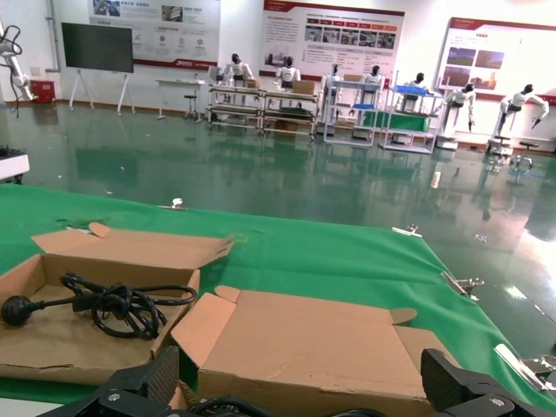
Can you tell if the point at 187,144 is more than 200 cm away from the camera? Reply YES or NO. YES.
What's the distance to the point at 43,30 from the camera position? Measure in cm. 564.5 cm.
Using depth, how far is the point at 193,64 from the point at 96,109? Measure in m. 1.954 m.
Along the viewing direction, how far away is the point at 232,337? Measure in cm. 39.7 cm.
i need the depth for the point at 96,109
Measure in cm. 609.9 cm.
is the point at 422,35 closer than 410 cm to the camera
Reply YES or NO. NO.
